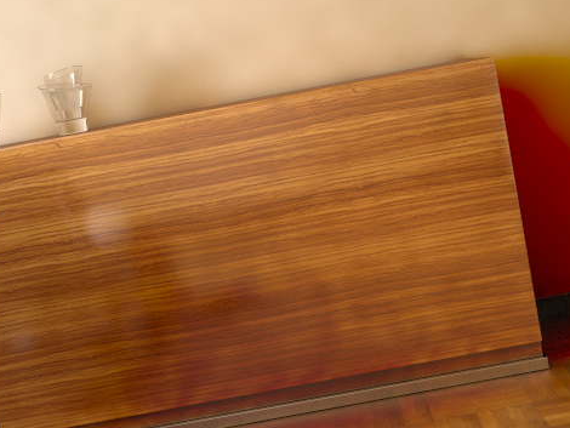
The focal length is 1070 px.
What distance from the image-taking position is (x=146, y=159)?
2.98m

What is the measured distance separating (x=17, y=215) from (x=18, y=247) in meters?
0.09

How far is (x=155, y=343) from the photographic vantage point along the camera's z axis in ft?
10.0

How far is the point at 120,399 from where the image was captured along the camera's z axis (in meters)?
3.07

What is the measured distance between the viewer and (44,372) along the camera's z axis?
306 centimetres

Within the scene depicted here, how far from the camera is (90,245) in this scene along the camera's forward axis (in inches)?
119

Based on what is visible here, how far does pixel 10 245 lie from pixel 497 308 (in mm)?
1378

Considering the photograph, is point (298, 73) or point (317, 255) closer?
point (317, 255)

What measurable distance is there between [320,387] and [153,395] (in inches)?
18.7

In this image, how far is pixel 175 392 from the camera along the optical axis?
3067 mm

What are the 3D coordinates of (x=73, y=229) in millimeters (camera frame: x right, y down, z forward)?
(-591, 43, 3006)

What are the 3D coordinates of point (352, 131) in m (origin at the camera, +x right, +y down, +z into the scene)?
(0.19, -0.23, 2.96)

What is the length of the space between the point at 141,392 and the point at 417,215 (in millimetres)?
926

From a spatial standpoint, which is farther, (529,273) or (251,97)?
(251,97)

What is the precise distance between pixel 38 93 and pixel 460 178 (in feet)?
4.49

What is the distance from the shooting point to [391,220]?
118 inches

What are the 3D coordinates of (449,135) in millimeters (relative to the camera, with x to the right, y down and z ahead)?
(456, -219, 2961)

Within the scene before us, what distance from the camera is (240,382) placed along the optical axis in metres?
3.06

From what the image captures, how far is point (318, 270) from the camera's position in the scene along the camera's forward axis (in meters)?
3.02

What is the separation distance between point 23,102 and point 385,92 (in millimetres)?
1196

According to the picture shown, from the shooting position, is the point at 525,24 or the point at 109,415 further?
the point at 525,24
